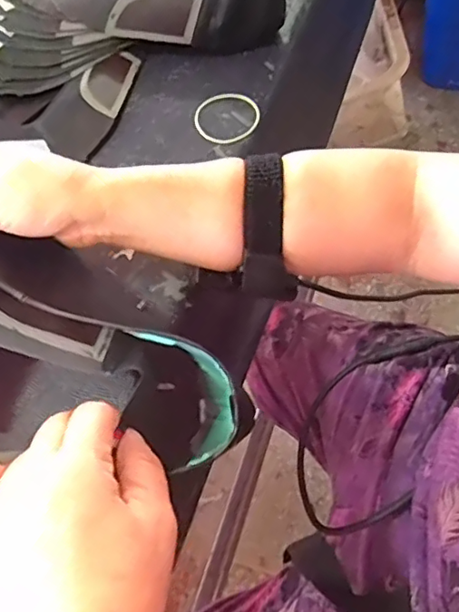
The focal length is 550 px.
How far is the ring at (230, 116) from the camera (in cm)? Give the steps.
Endpoints: (192, 119), (260, 119)
Real size ≈ 5.4 cm
Size in the image = 260 − 192 = 68 px
Distance from the camera = focal length × real size / size in the image = 550 × 5.4 / 68 = 43.7 cm
